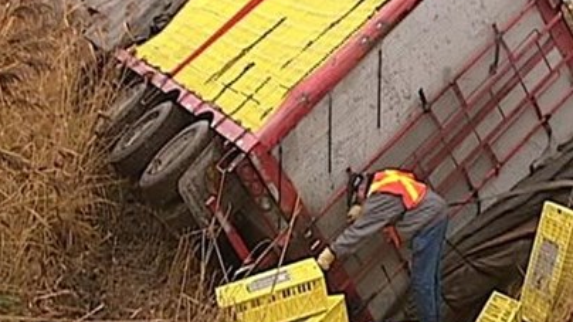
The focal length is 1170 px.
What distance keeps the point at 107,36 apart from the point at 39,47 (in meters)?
2.64

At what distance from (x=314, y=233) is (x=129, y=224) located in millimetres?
1355

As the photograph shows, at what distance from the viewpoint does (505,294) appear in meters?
5.17

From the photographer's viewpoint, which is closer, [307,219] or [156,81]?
[307,219]

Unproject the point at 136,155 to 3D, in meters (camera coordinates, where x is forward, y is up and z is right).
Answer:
(5.75, 0.03, -0.73)

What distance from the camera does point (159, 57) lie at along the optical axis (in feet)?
21.8

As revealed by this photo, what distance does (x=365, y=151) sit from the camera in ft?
16.8

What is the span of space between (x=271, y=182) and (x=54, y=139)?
1.36 metres

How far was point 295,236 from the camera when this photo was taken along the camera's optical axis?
16.4 feet

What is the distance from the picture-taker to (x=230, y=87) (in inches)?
220

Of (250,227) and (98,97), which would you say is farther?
(98,97)

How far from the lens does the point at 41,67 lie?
5.14 m

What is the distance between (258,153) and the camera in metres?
4.91

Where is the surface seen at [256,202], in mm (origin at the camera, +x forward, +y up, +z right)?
(5030, -176, -130)

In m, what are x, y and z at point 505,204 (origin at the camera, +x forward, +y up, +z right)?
(5.21, -0.20, 0.98)

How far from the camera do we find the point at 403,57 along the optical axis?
5145mm

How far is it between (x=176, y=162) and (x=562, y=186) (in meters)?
1.73

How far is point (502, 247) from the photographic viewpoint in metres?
5.14

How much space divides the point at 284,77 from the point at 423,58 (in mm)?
623

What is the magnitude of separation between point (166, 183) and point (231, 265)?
1.58 feet

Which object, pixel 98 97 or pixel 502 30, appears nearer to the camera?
pixel 502 30
